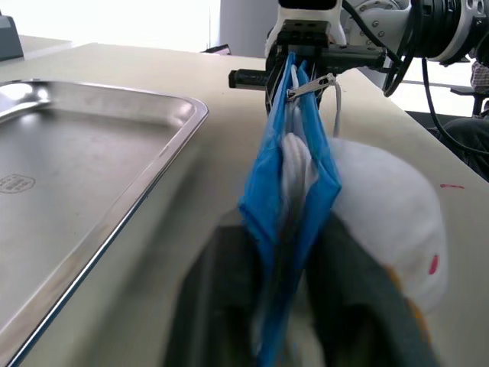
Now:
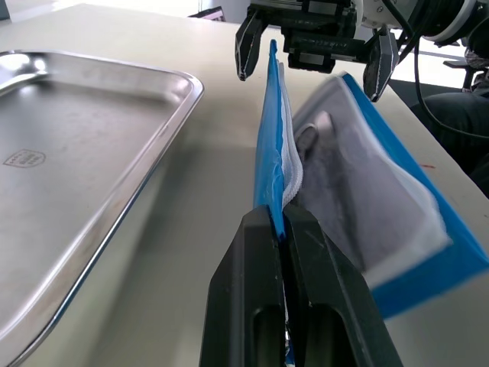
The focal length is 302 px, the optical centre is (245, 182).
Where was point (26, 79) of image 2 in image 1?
[27, 107]
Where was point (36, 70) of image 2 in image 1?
[38, 99]
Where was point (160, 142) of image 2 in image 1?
[158, 162]
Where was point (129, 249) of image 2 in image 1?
[117, 282]
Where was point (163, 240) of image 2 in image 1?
[157, 271]
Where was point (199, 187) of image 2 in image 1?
[201, 211]
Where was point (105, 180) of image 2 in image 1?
[98, 205]
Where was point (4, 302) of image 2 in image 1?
out of view
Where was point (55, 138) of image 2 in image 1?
[49, 163]
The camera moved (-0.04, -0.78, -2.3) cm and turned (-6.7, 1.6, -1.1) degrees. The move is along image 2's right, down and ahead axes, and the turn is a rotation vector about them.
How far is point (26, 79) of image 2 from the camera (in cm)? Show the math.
Same point in image 1: (27, 107)
Lens distortion: small
Without the rotation = (27, 107) rotated by (6.7, -1.6, 1.1) degrees = (7, 62)
Shift in x = 7 - 26 = -19 px
Pixels from centre = 7 - 245 = -238 px
Depth = (focal length × move right - pixels from centre × move ahead) / shift = (302 × (-0.04) - (-238) × (-2.3)) / (-19) = (-12.08 - 547.4) / (-19) = -559.48 / (-19) = 29.4 cm
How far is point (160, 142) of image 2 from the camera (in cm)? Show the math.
Same point in image 1: (158, 162)
Lens distortion: small
Without the rotation = (158, 162) rotated by (6.7, -1.6, 1.1) degrees = (148, 124)
Shift in y = 124 - 142 = -18 px
Pixels from centre = 124 - 182 = -58 px
Depth = (focal length × move down - pixels from centre × move ahead) / shift = (302 × (-0.78) - (-58) × (-2.3)) / (-18) = (-235.56 - 133.4) / (-18) = -368.96 / (-18) = 20.5 cm
